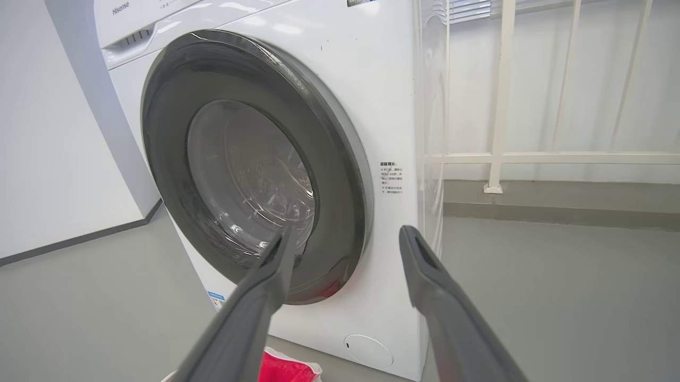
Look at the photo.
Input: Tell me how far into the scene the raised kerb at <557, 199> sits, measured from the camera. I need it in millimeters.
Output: 968 mm.
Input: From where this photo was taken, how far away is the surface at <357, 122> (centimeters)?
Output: 32.7 cm.
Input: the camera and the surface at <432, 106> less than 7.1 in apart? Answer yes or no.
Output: No.
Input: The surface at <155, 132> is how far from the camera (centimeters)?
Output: 46.0 cm.
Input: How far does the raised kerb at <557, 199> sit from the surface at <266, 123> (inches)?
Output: 44.3 in.
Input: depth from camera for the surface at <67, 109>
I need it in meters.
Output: 1.213 m.
